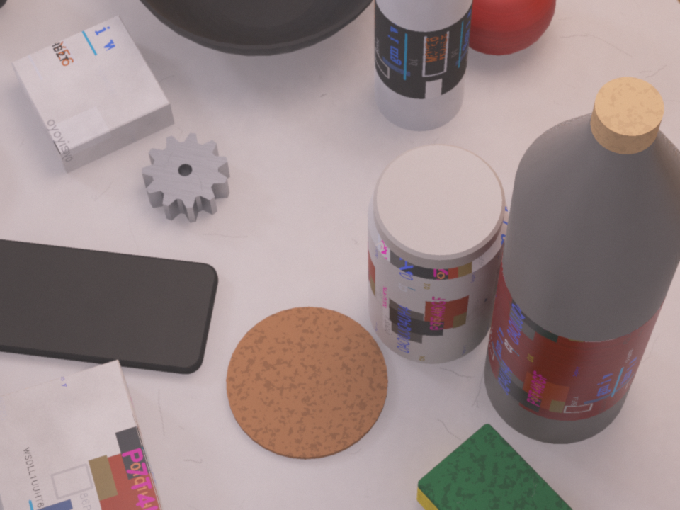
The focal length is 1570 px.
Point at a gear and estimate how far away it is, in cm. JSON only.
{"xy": [186, 178], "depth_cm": 100.6}
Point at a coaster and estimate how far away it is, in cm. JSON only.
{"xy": [307, 382], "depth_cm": 95.9}
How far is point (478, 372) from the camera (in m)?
0.964
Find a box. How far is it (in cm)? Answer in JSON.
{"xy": [93, 93], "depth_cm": 102.8}
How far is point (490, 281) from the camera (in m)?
0.889
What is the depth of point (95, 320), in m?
0.976
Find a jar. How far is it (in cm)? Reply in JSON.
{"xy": [435, 252], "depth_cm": 84.0}
